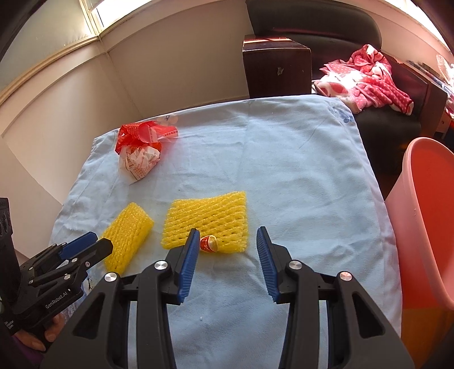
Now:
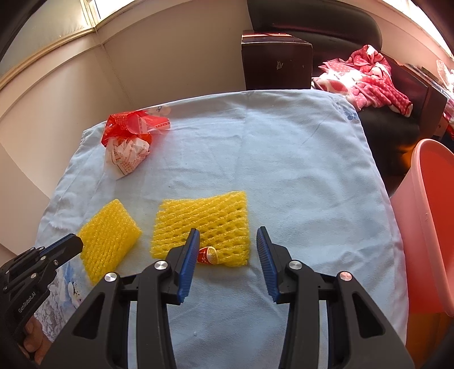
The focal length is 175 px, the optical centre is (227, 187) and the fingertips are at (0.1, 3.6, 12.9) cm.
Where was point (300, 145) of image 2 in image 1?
[296, 149]
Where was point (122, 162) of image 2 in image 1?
[135, 168]
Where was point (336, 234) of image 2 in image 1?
[327, 230]
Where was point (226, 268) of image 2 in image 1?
[228, 259]
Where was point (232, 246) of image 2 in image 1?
[230, 235]
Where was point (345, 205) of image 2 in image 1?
[337, 203]
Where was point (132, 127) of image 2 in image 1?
[143, 136]
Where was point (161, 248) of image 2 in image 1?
[170, 239]
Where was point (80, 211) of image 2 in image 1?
[95, 214]
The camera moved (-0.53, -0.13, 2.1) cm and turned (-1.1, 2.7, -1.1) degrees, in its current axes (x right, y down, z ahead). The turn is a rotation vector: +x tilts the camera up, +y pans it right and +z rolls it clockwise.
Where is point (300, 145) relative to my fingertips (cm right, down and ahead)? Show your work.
Same point in image 1: (296, 149)
Lens distortion: small
Without the rotation = (296, 149) rotated by (1.1, -2.7, 1.1) degrees = (288, 147)
Parallax in x = 288 - 300 = -12 px
Pixels from centre = 288 - 227 = 61 px
Depth = (focal length × move right - pixels from centre × move ahead) / parallax = (175 × (-0.53) - 61 × 2.1) / (-12) = (-92.75 - 128.1) / (-12) = -220.85 / (-12) = 18.4 cm
Right of the camera ≈ 8.3 cm
Down from the camera ≈ -4.8 cm
From the fingertips = (right, down, depth) - fingertips = (8.3, -4.8, 18.4) - (0.1, 3.6, 12.9) = (8.2, -8.4, 5.5) cm
Between the fingers? no
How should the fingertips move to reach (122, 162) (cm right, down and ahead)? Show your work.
Same point in image 1: (135, 168)
Lens distortion: too large to triangulate
Depth ≈ 18.2 cm
Right of the camera ≈ -12.7 cm
Down from the camera ≈ -3.0 cm
From the fingertips = (right, down, depth) - fingertips = (-12.7, -3.0, 18.2) - (0.1, 3.6, 12.9) = (-12.8, -6.6, 5.3) cm
Between the fingers? no
